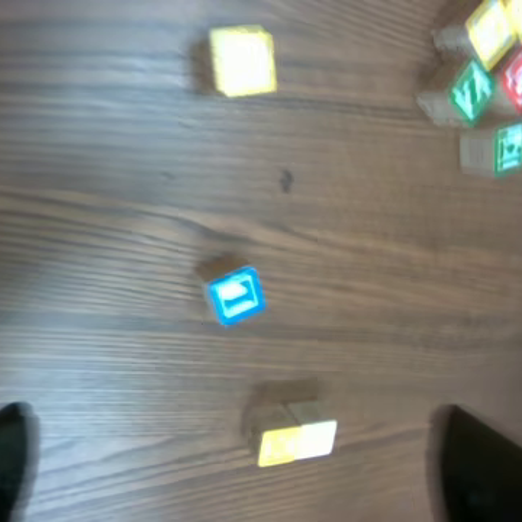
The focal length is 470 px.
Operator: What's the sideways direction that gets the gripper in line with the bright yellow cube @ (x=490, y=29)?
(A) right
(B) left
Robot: (A)
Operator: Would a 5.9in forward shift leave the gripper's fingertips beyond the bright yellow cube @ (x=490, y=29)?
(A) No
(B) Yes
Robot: (A)
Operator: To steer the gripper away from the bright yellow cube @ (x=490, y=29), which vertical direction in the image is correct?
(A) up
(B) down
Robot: (B)
